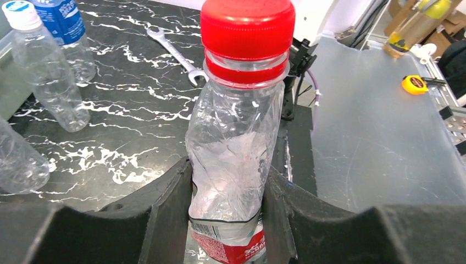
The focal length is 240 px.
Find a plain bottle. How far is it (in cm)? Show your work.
Position in the image: (49, 71)
Edges: (23, 77), (63, 54)
Apparent size = √((63 - 23)² + (77 - 54)²) = 46 px
Real size ≈ 6.0 cm
Distance from the camera = focal length × real size / apparent size = 240 × 6.0 / 46 = 31.3 cm
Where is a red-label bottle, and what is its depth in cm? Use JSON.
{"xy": [233, 143], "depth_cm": 9.7}
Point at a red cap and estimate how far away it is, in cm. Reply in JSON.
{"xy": [247, 30], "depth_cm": 6.9}
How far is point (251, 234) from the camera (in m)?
0.12
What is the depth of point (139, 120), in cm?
46.2
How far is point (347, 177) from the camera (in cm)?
47.7
